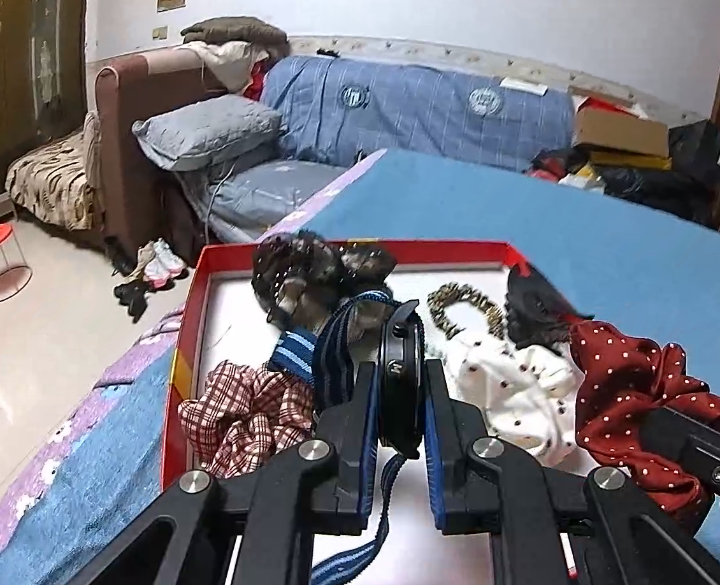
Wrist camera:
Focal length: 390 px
### how far away is point column 318, row 181 from the camera in this shot
Give it in mm.
1488

### how far away is point column 550, row 267 from the camera in this shot
Give it in mm.
366

### how far away is point column 379, row 573 from the camera in this shot
Give it in mm.
136

### how far away is point column 453, row 97 from the camera in this shot
Give it in mm.
1470

### how far away is point column 396, row 529 from the camera in this shot
Give it in mm.
155

